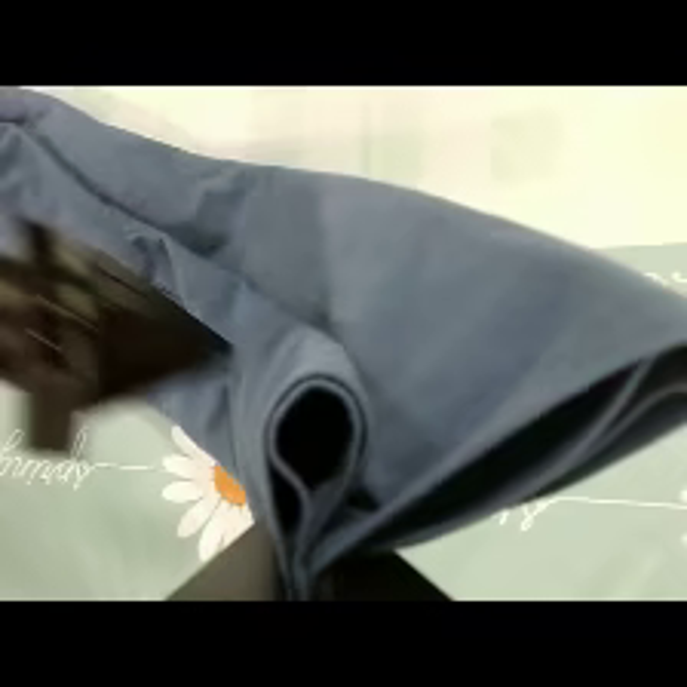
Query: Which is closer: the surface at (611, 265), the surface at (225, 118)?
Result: surface at (611, 265)
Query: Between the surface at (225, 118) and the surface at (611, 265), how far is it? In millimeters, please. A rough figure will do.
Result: 280
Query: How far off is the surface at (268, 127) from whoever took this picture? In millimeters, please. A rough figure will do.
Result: 486
